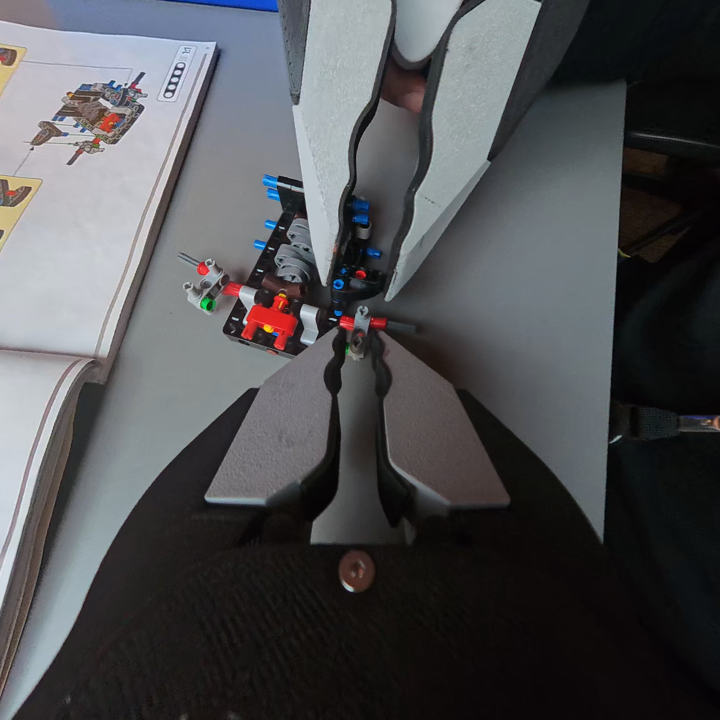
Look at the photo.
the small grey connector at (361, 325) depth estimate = 0.146 m
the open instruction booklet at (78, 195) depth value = 0.188 m
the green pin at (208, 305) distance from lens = 0.159 m
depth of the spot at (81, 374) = 0.144 m
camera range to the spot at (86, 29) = 0.244 m
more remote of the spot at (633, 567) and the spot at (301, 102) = the spot at (633, 567)
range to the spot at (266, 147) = 0.209 m
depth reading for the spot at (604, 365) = 0.165 m
